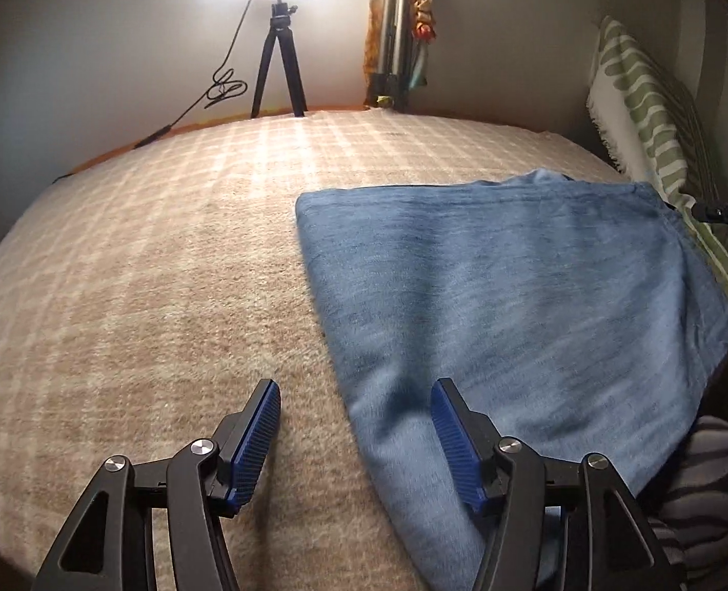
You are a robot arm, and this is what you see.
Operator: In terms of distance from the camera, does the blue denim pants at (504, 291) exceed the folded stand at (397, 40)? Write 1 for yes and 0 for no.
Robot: 0
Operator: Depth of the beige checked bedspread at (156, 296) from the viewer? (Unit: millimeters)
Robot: 145 mm
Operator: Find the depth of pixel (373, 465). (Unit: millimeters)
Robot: 95 mm
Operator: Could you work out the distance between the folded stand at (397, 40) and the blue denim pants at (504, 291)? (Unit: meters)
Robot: 0.473 m
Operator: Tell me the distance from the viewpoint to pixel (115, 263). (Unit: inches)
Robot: 6.4 in
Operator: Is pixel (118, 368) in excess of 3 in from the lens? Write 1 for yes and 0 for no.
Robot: 1
